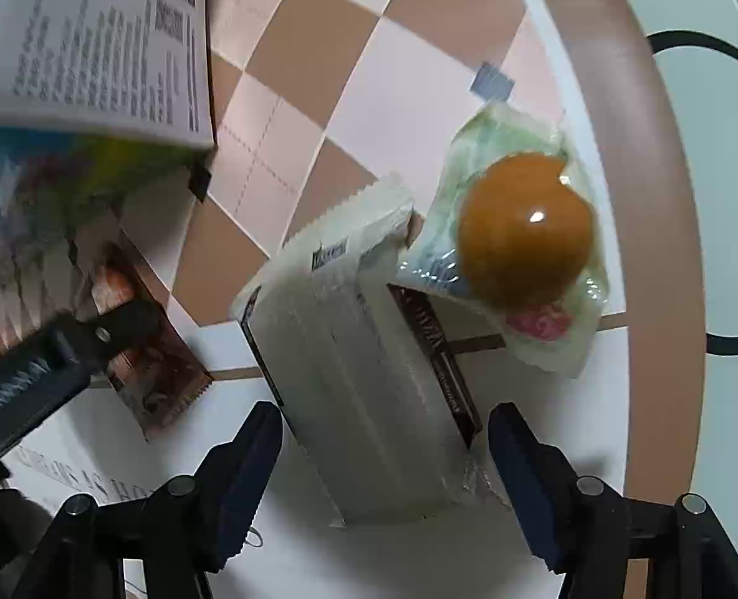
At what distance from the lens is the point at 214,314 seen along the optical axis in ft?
0.479

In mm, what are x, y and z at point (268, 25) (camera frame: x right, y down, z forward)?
(-40, -106, 117)

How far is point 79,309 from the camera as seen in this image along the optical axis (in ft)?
0.597

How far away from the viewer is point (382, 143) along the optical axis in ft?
0.375

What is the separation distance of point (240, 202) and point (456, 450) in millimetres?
116

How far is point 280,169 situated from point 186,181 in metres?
0.047

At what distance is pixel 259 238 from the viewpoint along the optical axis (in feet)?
0.439

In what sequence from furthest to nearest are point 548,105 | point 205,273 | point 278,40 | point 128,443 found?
point 128,443 > point 205,273 > point 278,40 > point 548,105

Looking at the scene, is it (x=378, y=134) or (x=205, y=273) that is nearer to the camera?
(x=378, y=134)

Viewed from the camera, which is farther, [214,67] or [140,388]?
[140,388]

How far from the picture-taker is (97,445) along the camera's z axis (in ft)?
0.678

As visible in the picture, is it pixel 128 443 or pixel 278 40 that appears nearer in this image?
pixel 278 40

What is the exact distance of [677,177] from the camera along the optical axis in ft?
0.286

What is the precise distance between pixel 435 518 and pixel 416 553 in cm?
2.5

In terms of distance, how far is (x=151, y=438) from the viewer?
0.179 m

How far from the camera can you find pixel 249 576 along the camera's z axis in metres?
0.181

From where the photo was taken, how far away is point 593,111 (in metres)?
0.092

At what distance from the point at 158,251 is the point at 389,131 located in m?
0.111

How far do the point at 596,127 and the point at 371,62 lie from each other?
0.075 meters

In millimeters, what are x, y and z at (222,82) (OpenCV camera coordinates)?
(-59, -86, 127)

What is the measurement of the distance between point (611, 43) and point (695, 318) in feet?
0.311

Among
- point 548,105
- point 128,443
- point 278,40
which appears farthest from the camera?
point 128,443

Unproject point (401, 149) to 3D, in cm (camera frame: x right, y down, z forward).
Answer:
(1.0, -4.7, 11.3)
